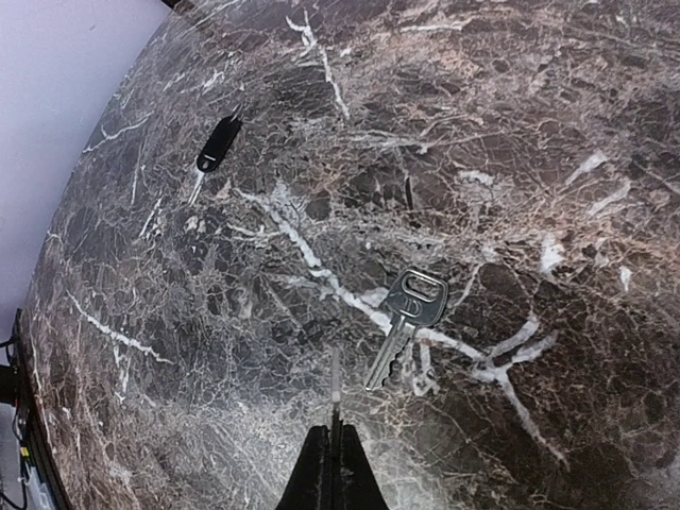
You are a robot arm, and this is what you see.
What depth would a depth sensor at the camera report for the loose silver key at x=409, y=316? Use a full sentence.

The photo places the loose silver key at x=409, y=316 at a depth of 141 mm.

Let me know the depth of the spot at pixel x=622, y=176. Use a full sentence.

From where the picture was taken, the spot at pixel x=622, y=176 is about 110 mm away.

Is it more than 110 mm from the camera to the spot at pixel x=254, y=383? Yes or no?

yes

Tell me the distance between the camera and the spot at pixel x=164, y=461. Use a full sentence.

The distance between the lens and the spot at pixel x=164, y=461 is 194 mm.

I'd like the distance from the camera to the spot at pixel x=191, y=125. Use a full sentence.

The spot at pixel x=191, y=125 has a depth from the camera of 302 mm.

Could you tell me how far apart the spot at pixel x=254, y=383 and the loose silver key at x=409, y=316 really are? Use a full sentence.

As the crow flies, the spot at pixel x=254, y=383 to the loose silver key at x=409, y=316 is 88 mm.

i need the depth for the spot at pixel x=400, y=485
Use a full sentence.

The distance between the lens and the spot at pixel x=400, y=485 is 122 mm.

